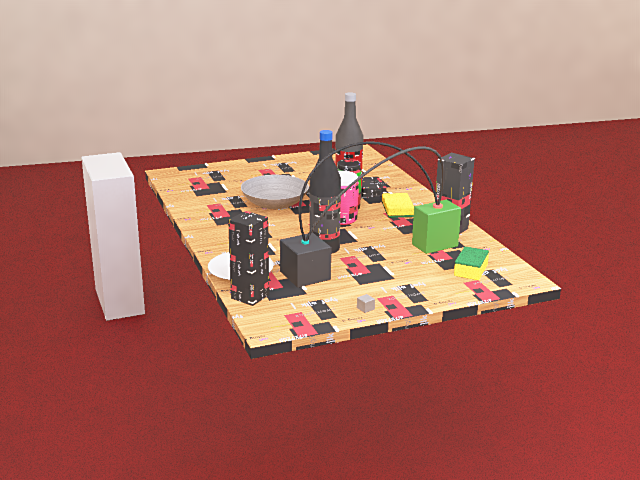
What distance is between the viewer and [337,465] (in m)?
2.761

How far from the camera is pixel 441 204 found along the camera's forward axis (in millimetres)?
2191

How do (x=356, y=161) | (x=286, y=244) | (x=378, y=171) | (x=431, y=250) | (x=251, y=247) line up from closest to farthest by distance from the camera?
(x=251, y=247)
(x=286, y=244)
(x=431, y=250)
(x=356, y=161)
(x=378, y=171)

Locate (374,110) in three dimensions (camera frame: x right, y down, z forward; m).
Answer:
(0.343, -0.816, 5.616)

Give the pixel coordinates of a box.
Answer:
(457,184)

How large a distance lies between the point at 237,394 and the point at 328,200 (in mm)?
1205

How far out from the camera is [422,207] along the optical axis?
2.185 m

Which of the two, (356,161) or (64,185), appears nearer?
(356,161)

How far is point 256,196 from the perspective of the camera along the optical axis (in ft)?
8.188

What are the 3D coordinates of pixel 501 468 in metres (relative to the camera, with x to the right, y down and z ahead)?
(0.561, 0.707, 2.756)

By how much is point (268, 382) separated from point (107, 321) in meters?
0.786

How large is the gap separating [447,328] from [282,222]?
1.375 m

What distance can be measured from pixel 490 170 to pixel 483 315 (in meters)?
1.736

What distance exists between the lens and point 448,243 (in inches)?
87.07

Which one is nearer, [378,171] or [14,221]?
[378,171]

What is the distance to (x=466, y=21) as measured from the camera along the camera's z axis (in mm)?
5533

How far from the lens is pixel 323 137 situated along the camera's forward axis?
2.083 meters

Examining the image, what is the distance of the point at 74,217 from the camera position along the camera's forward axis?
176.87 inches
